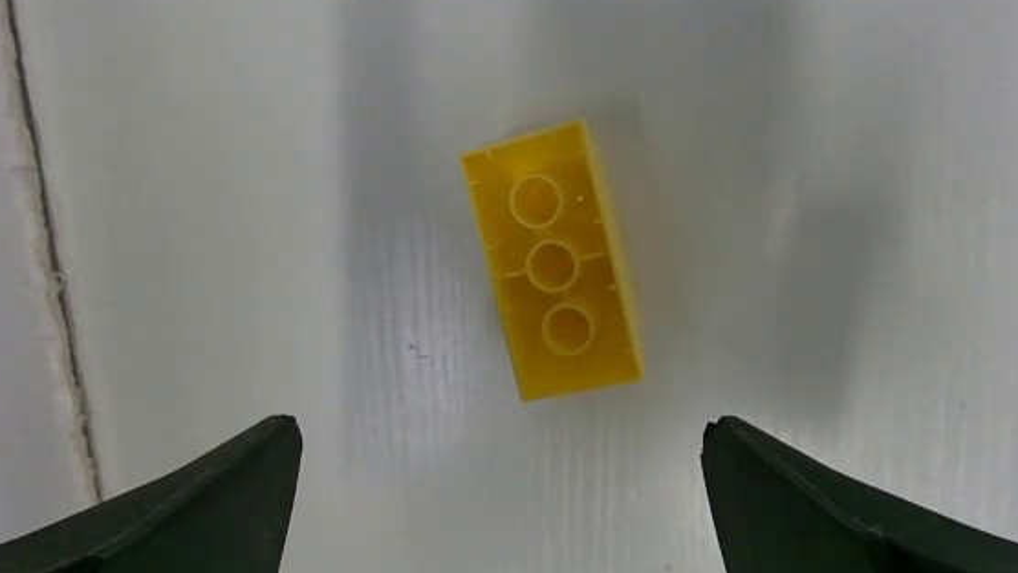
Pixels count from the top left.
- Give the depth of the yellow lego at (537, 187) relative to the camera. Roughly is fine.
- 0.17 m
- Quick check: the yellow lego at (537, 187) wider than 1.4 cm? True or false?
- true
